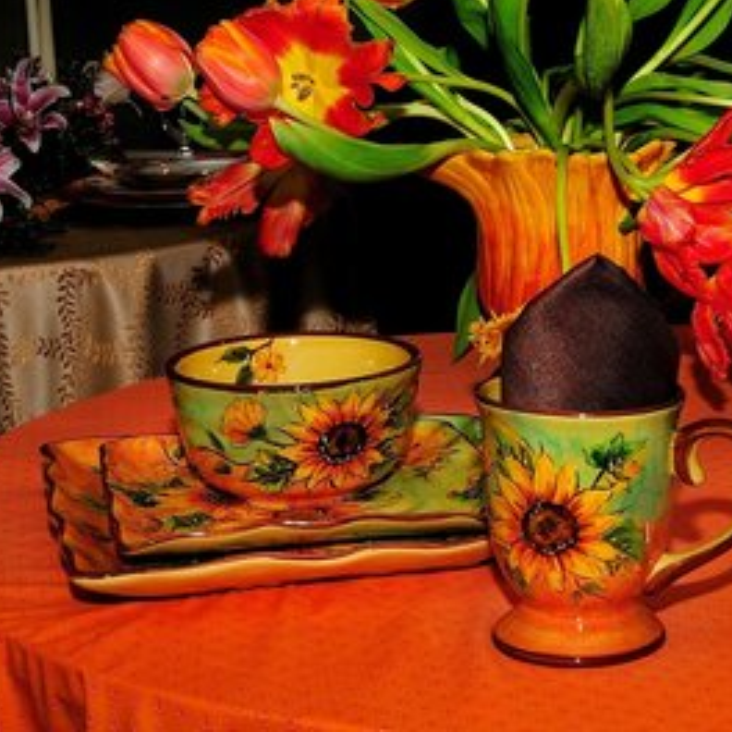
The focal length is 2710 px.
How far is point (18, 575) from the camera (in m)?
1.51
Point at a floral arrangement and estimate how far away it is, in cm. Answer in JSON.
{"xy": [589, 103], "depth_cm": 185.4}
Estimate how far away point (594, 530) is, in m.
1.38
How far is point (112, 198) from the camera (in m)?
2.93
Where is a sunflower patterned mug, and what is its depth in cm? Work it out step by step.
Pixel: (597, 522)
Endpoints: (506, 652), (680, 397)
Size in the image = sqrt((680 - 506)^2 + (652 - 397)^2) = 309 px
Real size ≈ 15.8 cm
Depth = focal length * real size / size in the image = 2710 * 15.8 / 309 = 138.6 cm
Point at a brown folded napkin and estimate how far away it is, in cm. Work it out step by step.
Pixel: (591, 345)
Endpoints: (503, 361), (675, 334)
Size in the image = sqrt((675 - 503)^2 + (361 - 334)^2) = 174 px
Real size ≈ 9.4 cm
Depth = focal length * real size / size in the image = 2710 * 9.4 / 174 = 146.4 cm
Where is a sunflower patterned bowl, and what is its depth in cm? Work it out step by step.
Pixel: (295, 414)
Endpoints: (176, 420), (414, 406)
Size in the image = sqrt((414 - 176)^2 + (420 - 406)^2) = 238 px
Real size ≈ 13.6 cm
Depth = focal length * real size / size in the image = 2710 * 13.6 / 238 = 154.9 cm
